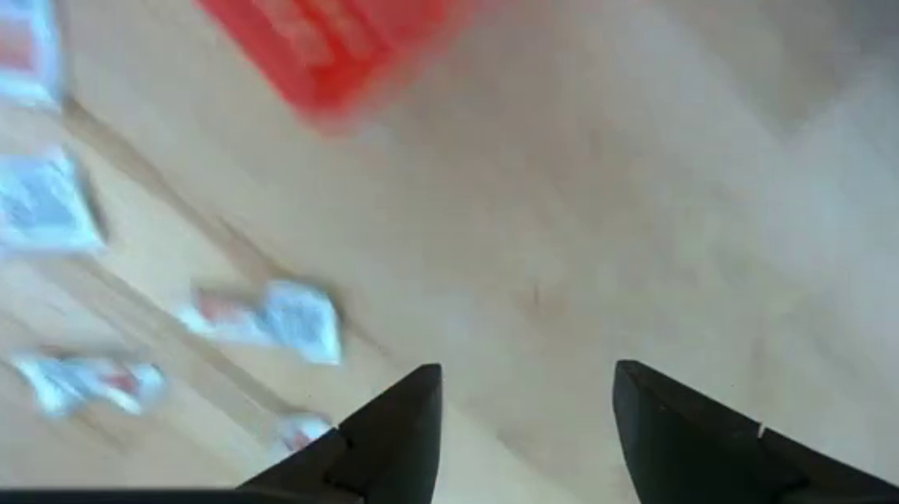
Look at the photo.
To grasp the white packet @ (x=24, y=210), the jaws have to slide left.
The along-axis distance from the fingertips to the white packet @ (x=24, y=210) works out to 9.1 centimeters.
